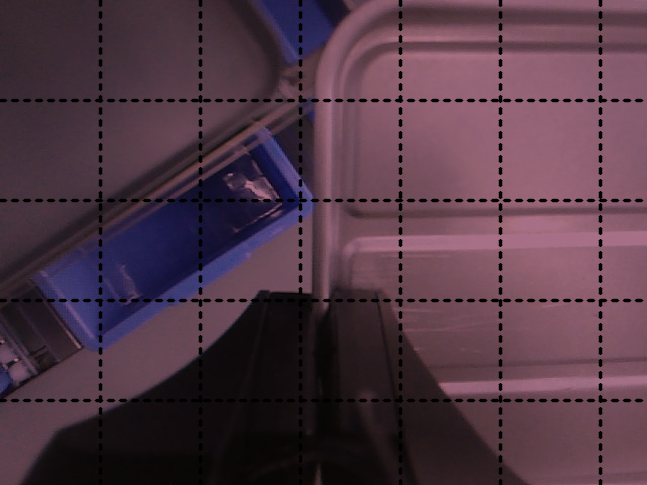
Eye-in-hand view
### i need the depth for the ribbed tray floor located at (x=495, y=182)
~12.9 cm

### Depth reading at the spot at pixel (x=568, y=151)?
~12.7 cm

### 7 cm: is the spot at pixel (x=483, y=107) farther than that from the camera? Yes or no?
yes

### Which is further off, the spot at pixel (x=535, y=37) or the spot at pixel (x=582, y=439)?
the spot at pixel (x=582, y=439)

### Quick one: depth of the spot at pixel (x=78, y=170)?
~26.7 cm

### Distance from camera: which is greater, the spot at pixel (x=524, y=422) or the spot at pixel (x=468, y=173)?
the spot at pixel (x=524, y=422)

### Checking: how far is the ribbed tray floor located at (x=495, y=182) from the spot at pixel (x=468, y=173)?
~0.8 cm

